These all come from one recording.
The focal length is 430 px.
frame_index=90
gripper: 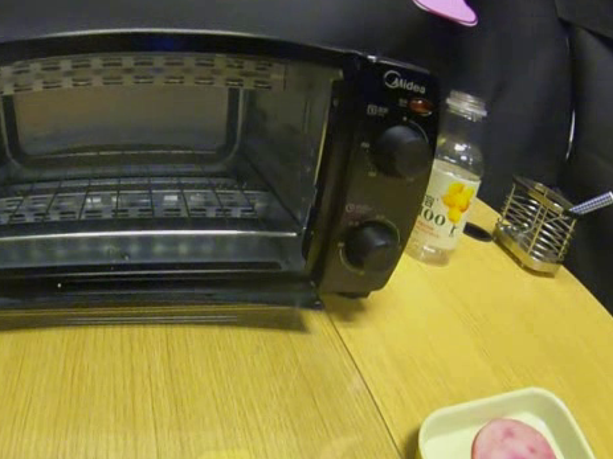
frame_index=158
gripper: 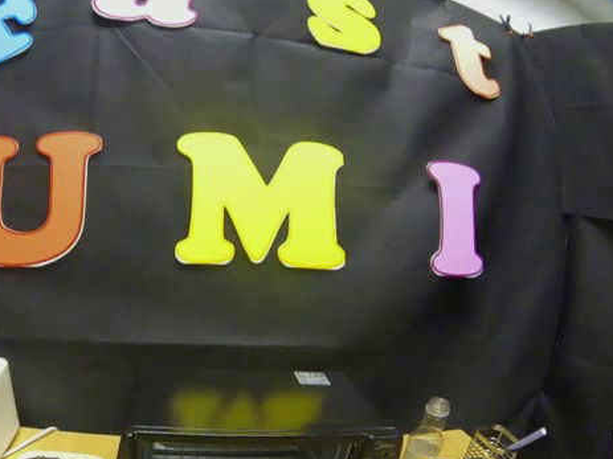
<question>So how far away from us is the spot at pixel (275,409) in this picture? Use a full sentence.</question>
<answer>Along the camera's viewing axis, the spot at pixel (275,409) is 43.7 cm out.</answer>
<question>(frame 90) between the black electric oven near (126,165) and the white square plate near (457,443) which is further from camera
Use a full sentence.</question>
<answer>Of the black electric oven near (126,165) and the white square plate near (457,443), the camera is farther from the black electric oven.</answer>
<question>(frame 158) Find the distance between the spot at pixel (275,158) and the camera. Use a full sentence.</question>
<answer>The camera's distance to the spot at pixel (275,158) comes out to 83.2 cm.</answer>
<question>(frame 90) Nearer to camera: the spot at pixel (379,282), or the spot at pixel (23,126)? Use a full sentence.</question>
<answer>Looking at the spot at pixel (379,282) and the spot at pixel (23,126), the camera sits closer to the spot at pixel (379,282).</answer>
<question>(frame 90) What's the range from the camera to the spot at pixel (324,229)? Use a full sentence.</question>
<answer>The camera depth at the spot at pixel (324,229) is 25.1 cm.</answer>
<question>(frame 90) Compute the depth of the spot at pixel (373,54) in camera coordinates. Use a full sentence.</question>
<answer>The spot at pixel (373,54) is at a depth of 20.9 cm.</answer>
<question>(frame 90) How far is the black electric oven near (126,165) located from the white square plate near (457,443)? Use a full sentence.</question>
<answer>Taking depth into account, the black electric oven near (126,165) and the white square plate near (457,443) are 36.5 cm apart.</answer>
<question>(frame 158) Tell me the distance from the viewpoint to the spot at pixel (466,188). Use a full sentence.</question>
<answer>Measured from the camera, the spot at pixel (466,188) is 94.1 cm away.</answer>
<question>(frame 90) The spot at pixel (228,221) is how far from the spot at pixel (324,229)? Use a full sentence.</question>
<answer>A straight line from the spot at pixel (324,229) to the spot at pixel (228,221) would be 7.2 cm long.</answer>
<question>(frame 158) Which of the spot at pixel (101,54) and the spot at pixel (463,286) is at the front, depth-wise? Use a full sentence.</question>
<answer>Weighing the spot at pixel (101,54) against the spot at pixel (463,286) for camera distance, the nearer is the spot at pixel (101,54).</answer>
